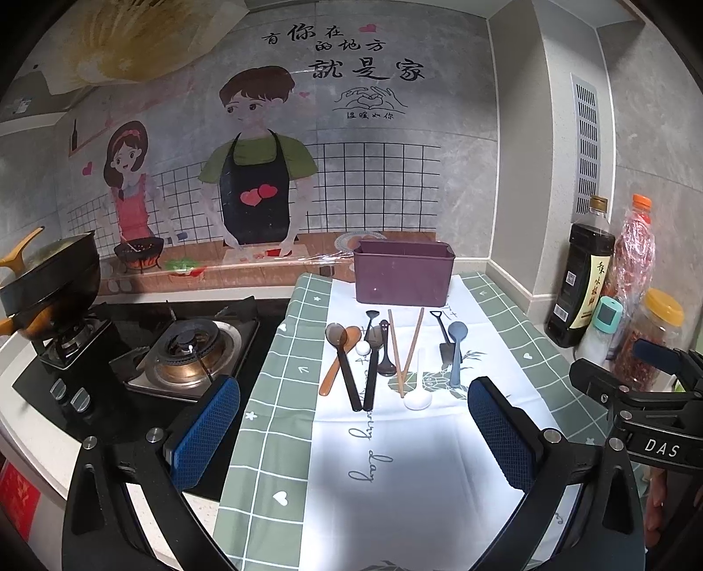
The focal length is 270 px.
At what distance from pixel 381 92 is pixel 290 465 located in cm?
63.0

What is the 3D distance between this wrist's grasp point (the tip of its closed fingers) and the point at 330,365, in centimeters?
25.7

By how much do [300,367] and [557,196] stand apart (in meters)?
0.503

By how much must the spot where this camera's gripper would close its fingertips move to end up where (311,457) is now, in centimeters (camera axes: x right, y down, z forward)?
(-4.2, 13.0, 11.2)

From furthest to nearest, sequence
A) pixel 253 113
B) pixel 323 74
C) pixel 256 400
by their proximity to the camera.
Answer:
1. pixel 253 113
2. pixel 323 74
3. pixel 256 400

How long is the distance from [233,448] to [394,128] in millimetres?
597

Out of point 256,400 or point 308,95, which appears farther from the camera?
point 308,95

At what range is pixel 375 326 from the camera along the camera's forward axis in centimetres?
45.8

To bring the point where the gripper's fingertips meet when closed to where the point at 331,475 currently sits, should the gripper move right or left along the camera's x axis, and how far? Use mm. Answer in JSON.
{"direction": "left", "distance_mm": 21}

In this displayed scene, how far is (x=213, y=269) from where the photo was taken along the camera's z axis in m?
0.595

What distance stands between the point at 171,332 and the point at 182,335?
0.041 metres

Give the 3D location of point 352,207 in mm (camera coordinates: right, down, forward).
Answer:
(-1, -188, 550)

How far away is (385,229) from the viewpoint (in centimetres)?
57.3

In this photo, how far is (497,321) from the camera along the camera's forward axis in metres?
0.448

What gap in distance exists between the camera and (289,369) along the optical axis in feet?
1.177

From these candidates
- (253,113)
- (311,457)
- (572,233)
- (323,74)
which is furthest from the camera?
(253,113)

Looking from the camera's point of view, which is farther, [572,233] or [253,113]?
[253,113]

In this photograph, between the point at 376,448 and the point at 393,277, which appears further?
the point at 393,277

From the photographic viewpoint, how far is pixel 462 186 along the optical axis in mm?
526

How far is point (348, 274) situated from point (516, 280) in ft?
1.205

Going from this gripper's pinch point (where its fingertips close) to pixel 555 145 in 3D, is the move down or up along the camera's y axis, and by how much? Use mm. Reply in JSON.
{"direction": "up", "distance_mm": 286}

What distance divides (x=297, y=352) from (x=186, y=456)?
0.337 meters

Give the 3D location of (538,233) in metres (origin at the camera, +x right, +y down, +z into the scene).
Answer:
(0.338, -0.115, 0.398)

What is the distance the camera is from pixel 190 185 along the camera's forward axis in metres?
0.508

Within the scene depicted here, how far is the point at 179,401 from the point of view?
0.968ft

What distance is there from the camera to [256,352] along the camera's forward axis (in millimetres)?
395

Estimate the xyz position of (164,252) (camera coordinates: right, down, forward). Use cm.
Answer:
(-49.4, -11.6, 58.0)
